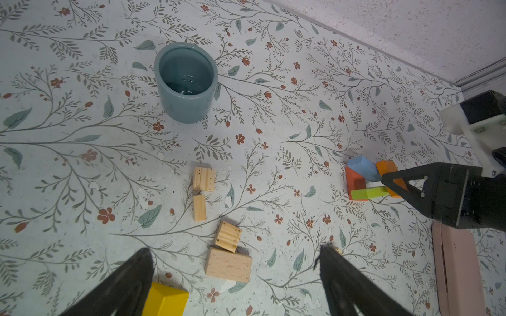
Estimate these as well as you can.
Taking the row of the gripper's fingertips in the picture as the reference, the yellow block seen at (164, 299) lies below it.
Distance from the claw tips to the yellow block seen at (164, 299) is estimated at 6.2 in.
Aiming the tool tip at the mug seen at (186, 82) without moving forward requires 3.1 in to the left and 2.4 in up.
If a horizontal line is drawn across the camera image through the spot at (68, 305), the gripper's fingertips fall above it.
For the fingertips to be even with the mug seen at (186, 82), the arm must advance 9.4 in.
